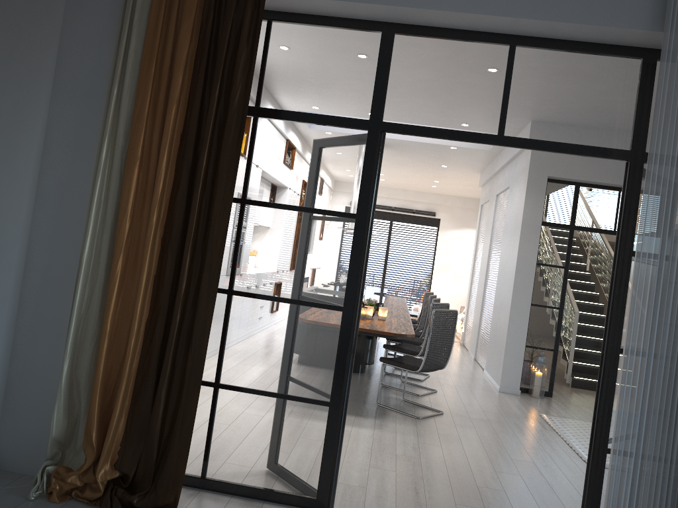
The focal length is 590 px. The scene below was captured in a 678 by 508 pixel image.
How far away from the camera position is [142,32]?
311 centimetres

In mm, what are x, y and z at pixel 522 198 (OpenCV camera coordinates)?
(2311, -512, 7408)

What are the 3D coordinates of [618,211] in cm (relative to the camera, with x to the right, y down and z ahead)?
(347, -33, 730)

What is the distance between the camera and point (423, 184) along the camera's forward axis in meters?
14.3

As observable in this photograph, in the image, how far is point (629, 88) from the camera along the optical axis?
10.2 feet

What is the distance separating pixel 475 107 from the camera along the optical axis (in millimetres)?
3189

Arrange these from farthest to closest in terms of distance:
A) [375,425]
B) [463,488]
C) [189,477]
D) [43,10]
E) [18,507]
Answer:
[375,425] → [463,488] → [189,477] → [43,10] → [18,507]

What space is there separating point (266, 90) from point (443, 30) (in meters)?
1.03

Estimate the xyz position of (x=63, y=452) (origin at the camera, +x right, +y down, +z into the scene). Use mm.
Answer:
(-1441, 1120, 3066)

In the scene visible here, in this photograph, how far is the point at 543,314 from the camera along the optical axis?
24.1 feet

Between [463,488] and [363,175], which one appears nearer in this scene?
[363,175]

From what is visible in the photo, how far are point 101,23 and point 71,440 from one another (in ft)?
7.32

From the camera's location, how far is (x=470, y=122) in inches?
126

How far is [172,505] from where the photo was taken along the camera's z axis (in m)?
2.83

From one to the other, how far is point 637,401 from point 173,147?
2616 millimetres

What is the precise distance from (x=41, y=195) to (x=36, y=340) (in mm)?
780

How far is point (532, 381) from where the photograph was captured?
7.15 m

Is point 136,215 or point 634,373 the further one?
point 136,215

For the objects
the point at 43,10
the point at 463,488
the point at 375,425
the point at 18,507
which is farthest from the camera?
the point at 375,425

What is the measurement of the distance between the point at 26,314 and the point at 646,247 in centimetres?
320

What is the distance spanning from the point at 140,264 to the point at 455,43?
6.75ft

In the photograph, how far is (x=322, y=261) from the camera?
3.24m

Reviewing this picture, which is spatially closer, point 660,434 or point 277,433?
point 660,434
